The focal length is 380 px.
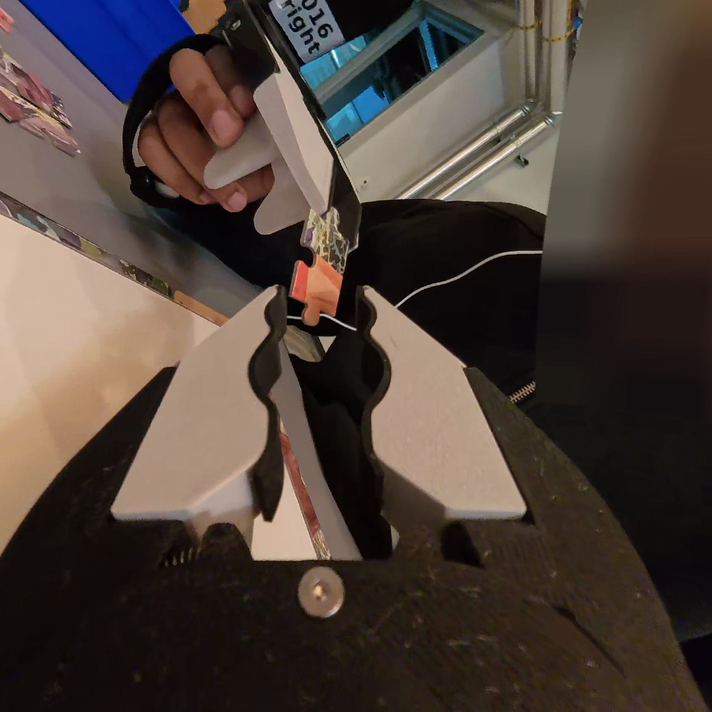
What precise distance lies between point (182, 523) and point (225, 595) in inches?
0.65

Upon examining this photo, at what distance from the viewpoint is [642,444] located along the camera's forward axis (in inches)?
11.10

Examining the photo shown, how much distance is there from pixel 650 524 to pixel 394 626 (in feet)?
0.95

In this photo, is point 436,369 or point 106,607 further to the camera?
point 436,369

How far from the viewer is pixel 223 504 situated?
6.6 cm

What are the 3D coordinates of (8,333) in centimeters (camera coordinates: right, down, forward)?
(-13.0, -0.9, 13.2)

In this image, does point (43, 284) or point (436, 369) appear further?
point (43, 284)

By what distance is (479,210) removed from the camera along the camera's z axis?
0.40 meters

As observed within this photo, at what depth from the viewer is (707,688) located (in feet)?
0.78

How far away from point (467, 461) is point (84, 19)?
469 millimetres

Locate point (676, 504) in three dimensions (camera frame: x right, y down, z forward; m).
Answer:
(0.199, 0.091, 0.265)

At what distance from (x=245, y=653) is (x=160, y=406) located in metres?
0.05

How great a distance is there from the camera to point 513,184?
3039 millimetres

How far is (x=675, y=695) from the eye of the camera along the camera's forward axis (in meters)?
0.05

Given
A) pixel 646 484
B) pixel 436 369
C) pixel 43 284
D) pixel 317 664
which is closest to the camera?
pixel 317 664

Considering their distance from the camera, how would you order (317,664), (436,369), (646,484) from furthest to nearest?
(646,484), (436,369), (317,664)

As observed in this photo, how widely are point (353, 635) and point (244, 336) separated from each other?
0.242ft

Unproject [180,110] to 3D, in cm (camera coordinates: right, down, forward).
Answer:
(-9.5, -13.3, 19.0)

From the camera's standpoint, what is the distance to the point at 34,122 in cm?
21.2

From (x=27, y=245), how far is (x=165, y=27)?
301 mm

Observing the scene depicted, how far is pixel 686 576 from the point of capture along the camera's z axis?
0.25 meters

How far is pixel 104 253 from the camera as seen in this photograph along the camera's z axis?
0.21m

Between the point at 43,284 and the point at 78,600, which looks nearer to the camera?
the point at 78,600
